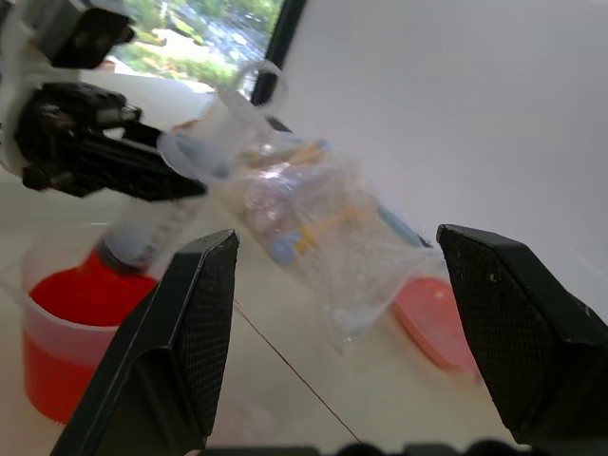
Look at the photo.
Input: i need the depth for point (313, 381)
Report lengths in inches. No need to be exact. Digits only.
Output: 14
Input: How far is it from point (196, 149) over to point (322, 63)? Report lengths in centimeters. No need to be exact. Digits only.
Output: 72
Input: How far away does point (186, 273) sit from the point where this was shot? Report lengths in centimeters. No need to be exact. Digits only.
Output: 7
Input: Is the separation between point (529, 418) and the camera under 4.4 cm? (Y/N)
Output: N.
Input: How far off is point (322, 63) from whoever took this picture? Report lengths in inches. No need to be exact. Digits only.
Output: 33
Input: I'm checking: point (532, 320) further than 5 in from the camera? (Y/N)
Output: N.
